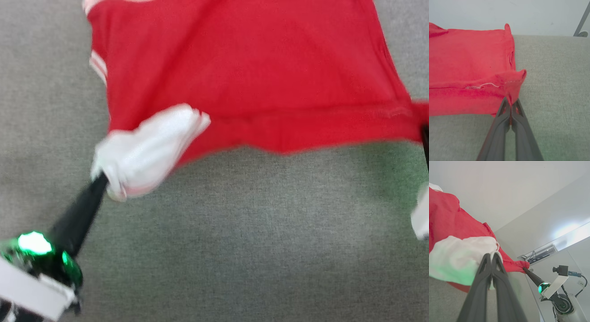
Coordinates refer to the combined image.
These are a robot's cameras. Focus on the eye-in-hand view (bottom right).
Is it the case that the spot at pixel (517, 190) lies farther from the camera than the spot at pixel (429, 296)? Yes
Camera-to-spot at pixel (550, 265) range in centimeters? A rough figure will do. Write numbers in words. One hundred fifty-five centimetres
Is the spot at pixel (449, 287) or is the spot at pixel (502, 225) the farther one from the camera? The spot at pixel (502, 225)
Can you measure the spot at pixel (517, 190) to the spot at pixel (550, 265) in centimeters? A rough figure will do. Write numbers in words. One hundred twenty-three centimetres
